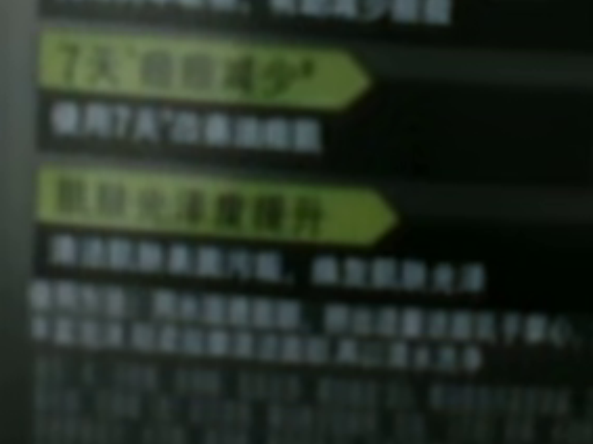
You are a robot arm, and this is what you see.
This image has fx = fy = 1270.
How far off is the surface at (210, 269) from whoever took this picture?
Answer: ~3.4 inches
Camera distance of the surface at (286, 120)?
Answer: ~3.3 inches
The surface at (491, 13) — depth?
Answer: ~3.2 inches
How much distance lies between the surface at (474, 63) and the surface at (485, 191), point to point?
Answer: ~0.3 inches
Quick one: depth of the surface at (107, 340)?
Answer: ~3.4 inches
